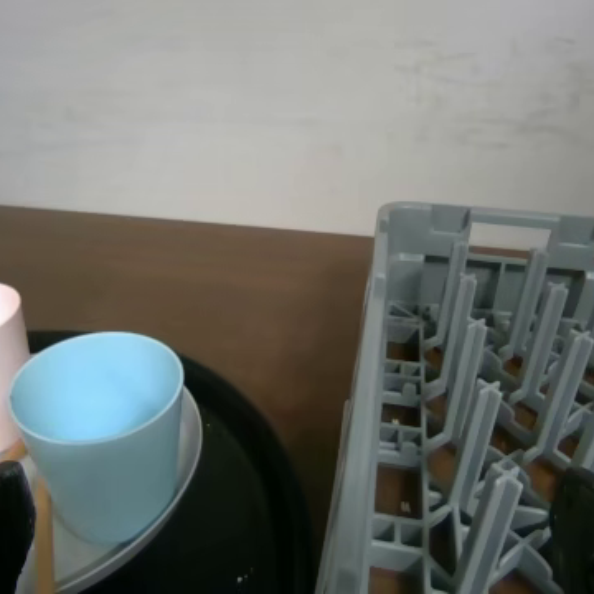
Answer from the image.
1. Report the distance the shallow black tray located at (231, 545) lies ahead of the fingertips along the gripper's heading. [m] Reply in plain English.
0.120 metres more.
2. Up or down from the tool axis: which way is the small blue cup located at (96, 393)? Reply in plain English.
Move down.
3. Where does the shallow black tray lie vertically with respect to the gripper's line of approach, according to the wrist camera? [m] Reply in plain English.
Should be 0.154 metres down.
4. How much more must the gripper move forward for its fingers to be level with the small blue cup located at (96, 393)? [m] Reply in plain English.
0.160 metres from the fingertips.
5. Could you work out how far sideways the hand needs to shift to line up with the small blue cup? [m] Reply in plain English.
0.099 metres to the left, roughly.
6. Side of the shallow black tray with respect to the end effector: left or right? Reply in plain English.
Left for the shallow black tray.
